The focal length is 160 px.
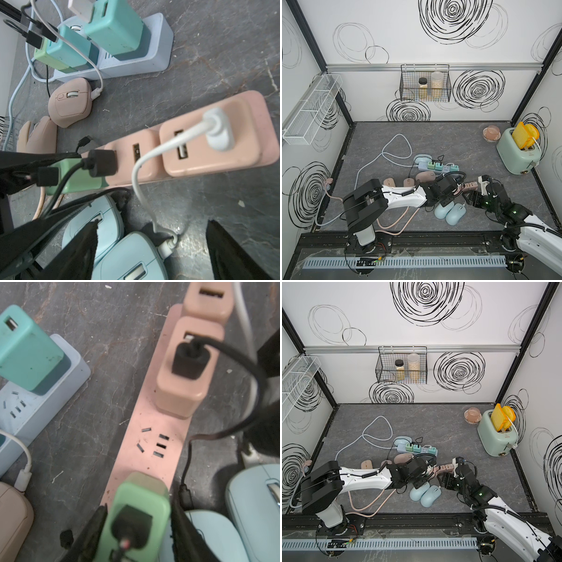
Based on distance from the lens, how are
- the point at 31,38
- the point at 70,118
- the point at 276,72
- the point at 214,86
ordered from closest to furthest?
the point at 276,72 → the point at 214,86 → the point at 31,38 → the point at 70,118

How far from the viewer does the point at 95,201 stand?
17.8 cm

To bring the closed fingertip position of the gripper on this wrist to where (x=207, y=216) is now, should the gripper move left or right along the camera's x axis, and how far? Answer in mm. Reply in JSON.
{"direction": "right", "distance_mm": 47}

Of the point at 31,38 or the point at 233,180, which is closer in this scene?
the point at 233,180

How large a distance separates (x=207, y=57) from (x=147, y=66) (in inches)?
2.40

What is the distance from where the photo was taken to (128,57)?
16.3cm

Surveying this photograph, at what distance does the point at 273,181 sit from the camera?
0.100 meters

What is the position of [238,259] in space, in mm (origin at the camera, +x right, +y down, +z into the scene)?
(41, 46, 61)

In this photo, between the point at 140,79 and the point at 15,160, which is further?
the point at 140,79

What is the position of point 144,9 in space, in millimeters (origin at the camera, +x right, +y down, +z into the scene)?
(7, -159, 204)

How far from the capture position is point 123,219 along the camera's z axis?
0.183 m

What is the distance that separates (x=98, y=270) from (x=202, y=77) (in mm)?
195

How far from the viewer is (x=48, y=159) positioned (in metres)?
0.145

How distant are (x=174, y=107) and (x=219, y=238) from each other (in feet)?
0.369

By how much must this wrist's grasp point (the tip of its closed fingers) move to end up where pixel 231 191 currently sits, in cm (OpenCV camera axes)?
(6.2, -1.3, 2.1)

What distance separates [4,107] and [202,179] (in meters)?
0.800

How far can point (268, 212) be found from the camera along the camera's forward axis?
10.0 centimetres

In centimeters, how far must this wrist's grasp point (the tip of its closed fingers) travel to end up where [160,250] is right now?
6.3

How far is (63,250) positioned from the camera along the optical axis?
0.239 feet

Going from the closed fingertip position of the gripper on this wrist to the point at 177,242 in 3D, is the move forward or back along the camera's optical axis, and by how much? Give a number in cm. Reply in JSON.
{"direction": "forward", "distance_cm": 4.4}

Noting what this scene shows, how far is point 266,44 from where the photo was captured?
0.112m

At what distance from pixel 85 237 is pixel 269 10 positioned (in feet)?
0.628

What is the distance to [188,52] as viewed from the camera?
15.4cm

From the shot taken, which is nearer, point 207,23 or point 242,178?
point 242,178

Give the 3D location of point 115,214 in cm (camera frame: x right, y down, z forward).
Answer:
(-2.4, 7.2, 16.6)

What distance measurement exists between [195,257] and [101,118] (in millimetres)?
191

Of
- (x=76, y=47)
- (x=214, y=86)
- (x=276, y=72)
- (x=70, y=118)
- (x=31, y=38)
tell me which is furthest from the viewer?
(x=70, y=118)
